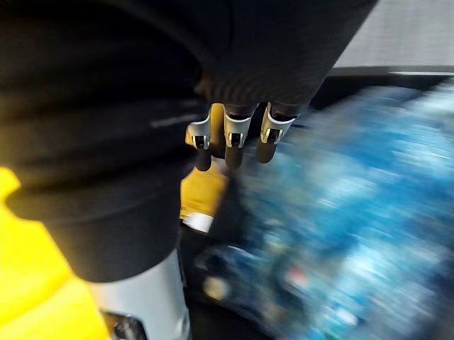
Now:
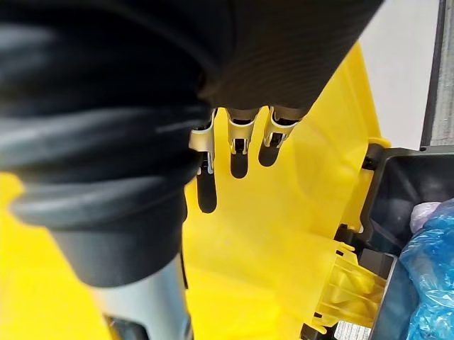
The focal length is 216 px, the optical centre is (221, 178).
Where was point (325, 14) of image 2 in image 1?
on the gripper
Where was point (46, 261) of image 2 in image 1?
out of view
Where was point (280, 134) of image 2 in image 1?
on the gripper
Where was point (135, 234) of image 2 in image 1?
on the gripper
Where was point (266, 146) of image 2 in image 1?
on the gripper
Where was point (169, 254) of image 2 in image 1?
on the gripper
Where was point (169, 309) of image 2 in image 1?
on the gripper
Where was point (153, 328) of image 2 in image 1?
on the gripper
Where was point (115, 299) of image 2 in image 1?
on the gripper
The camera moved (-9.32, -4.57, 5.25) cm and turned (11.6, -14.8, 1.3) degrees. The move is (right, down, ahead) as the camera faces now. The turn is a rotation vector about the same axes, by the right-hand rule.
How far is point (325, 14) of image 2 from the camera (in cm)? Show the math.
Match in image 1: it moves with the camera, so can't triangulate
Depth ~ 4.8 cm
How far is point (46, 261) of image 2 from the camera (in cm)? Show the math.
Match in image 1: out of view, so can't triangulate
Depth ~ 15.0 cm
